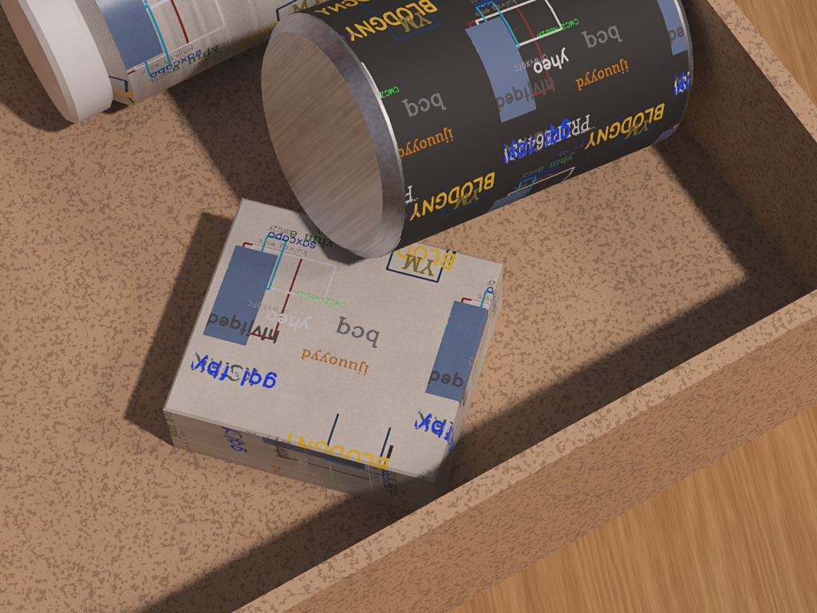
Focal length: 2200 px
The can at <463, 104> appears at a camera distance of 61 cm.
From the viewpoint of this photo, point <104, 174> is 70 cm away.
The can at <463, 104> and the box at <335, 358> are 9 cm apart.
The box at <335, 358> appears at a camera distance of 64 cm.
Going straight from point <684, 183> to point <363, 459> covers 15 cm.
